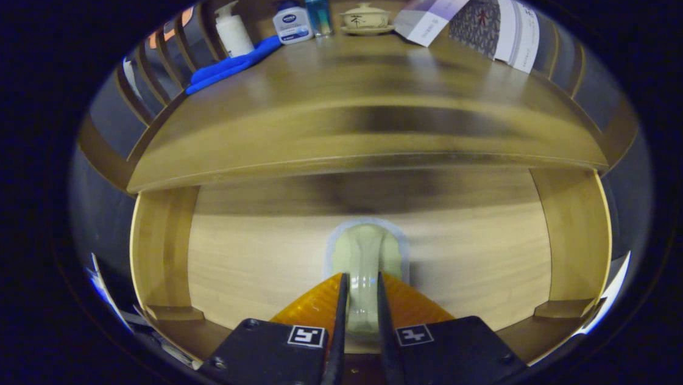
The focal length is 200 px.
Question: How far off is the light wooden drawer floor at [452, 261] from whoever took this picture in metres?
Answer: 0.148

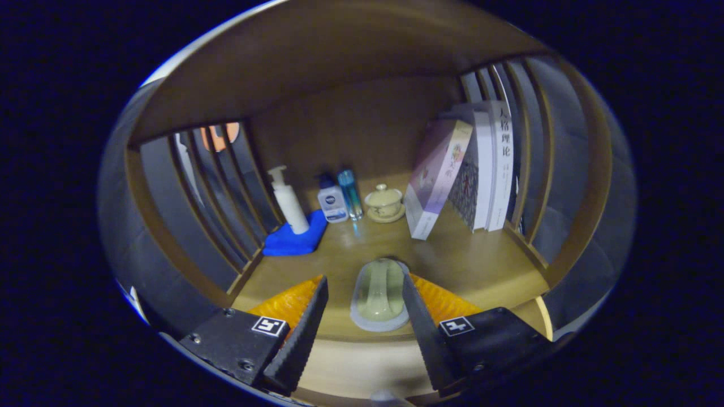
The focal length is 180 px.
Question: How far off is the surface at [305, 208] from whoever took this picture in metres?
Answer: 0.475

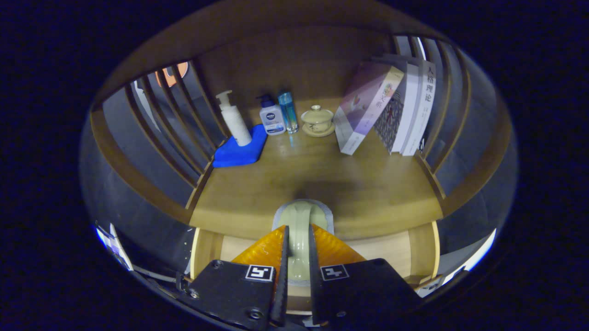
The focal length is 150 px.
Question: How far off is the bench at [367, 193] from whoever took this picture in metres?
Answer: 0.242

